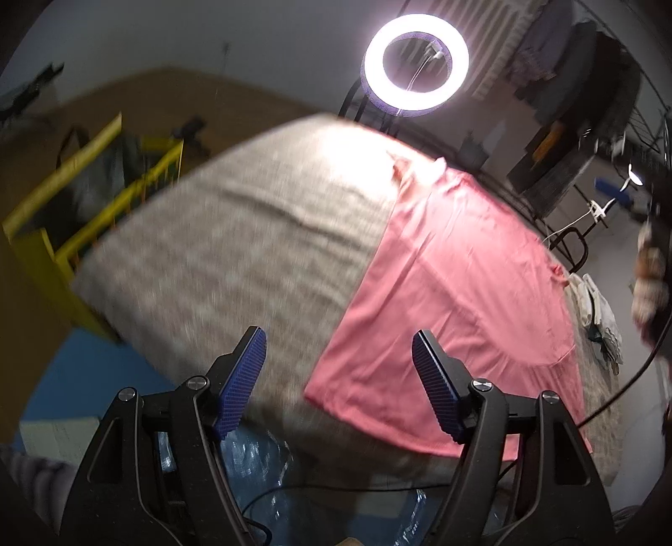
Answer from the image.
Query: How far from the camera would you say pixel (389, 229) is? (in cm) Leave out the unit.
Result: 30.7
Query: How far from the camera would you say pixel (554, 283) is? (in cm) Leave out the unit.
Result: 40.8
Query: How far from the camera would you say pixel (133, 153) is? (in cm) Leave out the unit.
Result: 34.5
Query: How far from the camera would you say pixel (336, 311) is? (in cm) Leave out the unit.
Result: 22.2
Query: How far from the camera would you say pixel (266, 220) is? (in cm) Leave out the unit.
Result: 26.8
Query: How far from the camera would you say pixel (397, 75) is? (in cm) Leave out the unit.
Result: 44.7
